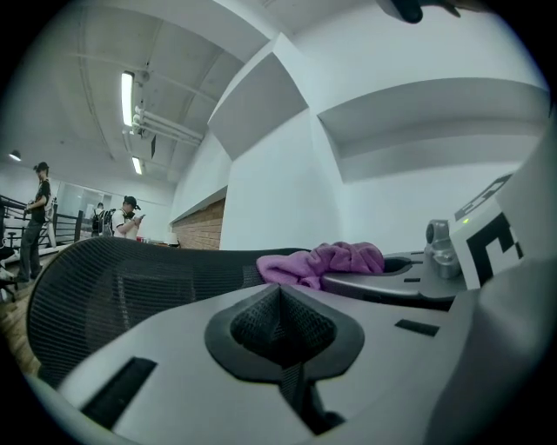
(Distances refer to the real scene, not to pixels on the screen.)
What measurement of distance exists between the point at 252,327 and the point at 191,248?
1.957m

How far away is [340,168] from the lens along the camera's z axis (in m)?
0.393

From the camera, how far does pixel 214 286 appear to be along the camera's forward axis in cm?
13.0

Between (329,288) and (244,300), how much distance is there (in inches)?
3.32

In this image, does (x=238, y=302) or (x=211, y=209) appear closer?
(x=238, y=302)

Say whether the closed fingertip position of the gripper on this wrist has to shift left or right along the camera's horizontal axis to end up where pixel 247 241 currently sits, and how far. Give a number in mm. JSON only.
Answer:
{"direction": "left", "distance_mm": 101}

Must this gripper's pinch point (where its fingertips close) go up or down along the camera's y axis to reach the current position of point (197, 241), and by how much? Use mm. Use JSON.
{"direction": "down", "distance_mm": 210}

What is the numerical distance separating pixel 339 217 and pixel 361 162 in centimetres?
20.2

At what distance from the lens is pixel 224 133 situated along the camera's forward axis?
18.84 inches

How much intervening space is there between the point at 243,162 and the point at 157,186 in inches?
181.91

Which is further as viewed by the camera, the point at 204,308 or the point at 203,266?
the point at 203,266

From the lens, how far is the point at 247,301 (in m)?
0.075

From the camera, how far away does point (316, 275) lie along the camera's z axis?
130 millimetres

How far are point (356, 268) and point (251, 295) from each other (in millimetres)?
100

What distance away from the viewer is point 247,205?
0.418 meters

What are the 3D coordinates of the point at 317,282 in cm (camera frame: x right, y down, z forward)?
(4.0, 6.6, 12.3)

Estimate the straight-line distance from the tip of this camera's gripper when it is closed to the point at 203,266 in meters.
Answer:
0.105

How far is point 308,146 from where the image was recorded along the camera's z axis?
28.0 cm

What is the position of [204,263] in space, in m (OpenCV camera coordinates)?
(-0.092, 0.056, 0.146)

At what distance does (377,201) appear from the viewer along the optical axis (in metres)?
0.316

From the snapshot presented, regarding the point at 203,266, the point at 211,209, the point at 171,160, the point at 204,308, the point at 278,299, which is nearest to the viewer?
the point at 204,308

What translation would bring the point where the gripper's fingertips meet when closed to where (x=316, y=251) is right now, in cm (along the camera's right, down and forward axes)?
(3.4, -1.7, 3.0)

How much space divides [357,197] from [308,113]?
0.280 metres

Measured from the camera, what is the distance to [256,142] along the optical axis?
0.448 m

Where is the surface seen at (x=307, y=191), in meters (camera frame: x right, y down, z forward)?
(0.062, -0.058, 0.269)

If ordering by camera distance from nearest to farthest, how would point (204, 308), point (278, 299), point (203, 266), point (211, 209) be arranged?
point (204, 308)
point (278, 299)
point (203, 266)
point (211, 209)

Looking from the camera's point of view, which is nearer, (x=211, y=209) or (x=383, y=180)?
(x=383, y=180)
